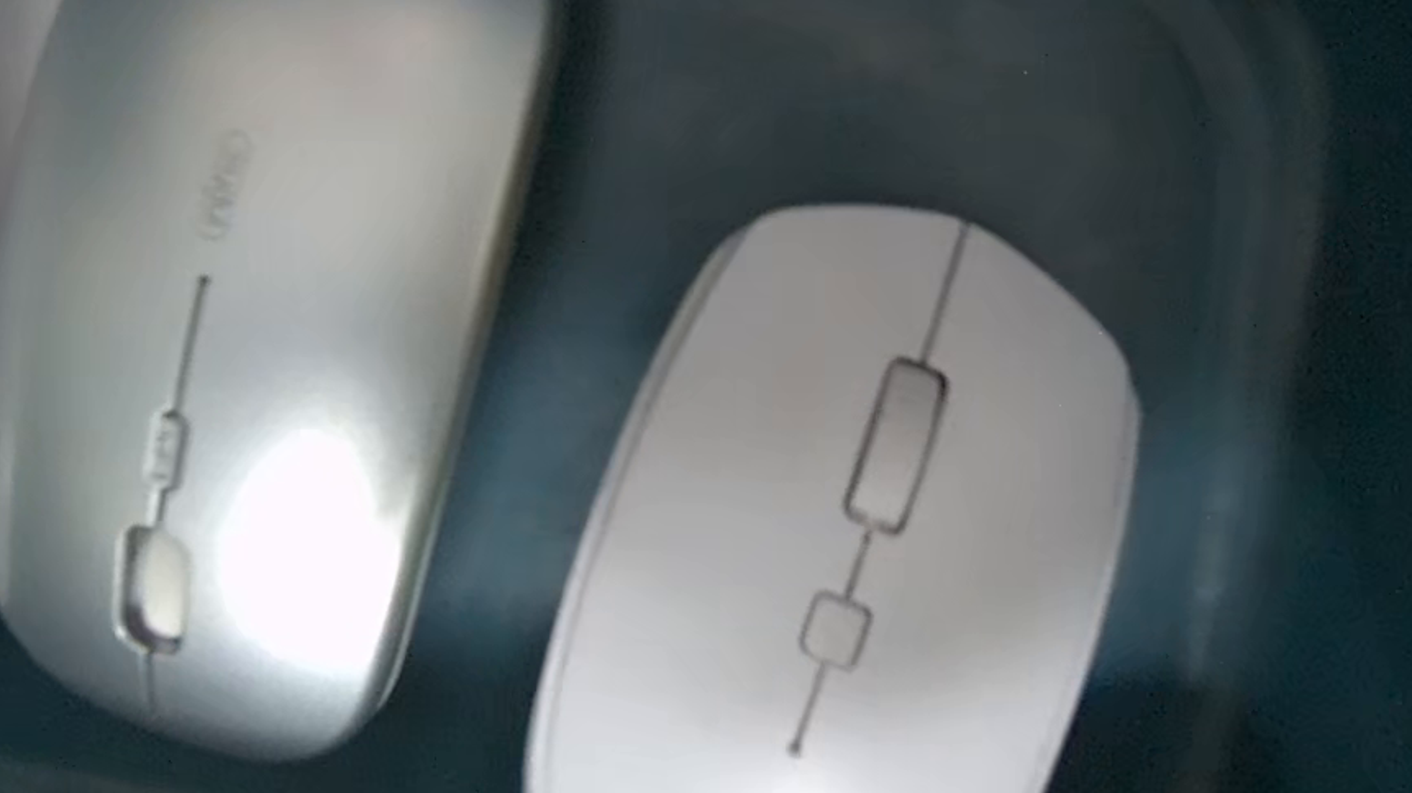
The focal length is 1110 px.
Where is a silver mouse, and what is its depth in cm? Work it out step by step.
Position in the image: (286, 102)
Edge pixels: (13, 206), (486, 327)
Apparent span = sqrt((486 - 13)**2 + (327 - 206)**2) = 488 px
True span ~ 5.3 cm
Distance from the camera = focal length * true span / apparent span = 1110 * 5.3 / 488 = 12.1 cm
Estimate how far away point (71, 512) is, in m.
0.125
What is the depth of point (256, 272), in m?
0.120
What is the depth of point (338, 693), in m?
0.128
